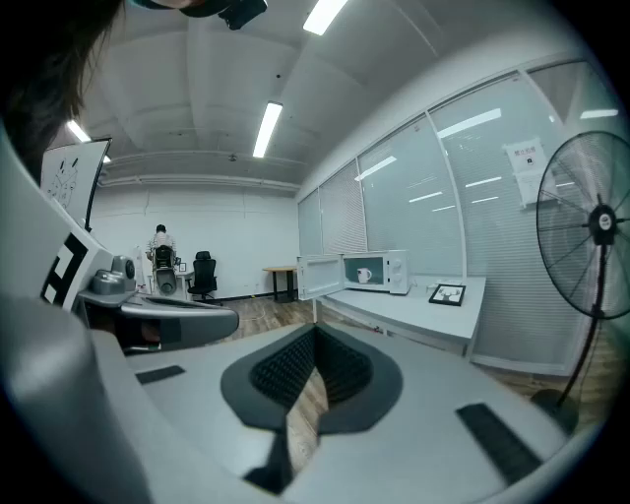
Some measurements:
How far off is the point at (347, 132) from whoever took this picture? About 1.99 m from the camera.
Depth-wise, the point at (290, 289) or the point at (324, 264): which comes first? It's the point at (324, 264).
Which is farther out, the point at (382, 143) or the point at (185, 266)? Farther: the point at (185, 266)
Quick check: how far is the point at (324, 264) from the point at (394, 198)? approx 1.18 m
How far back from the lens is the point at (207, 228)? Close to 2.94 m.
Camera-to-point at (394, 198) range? About 1.47 m from the camera.
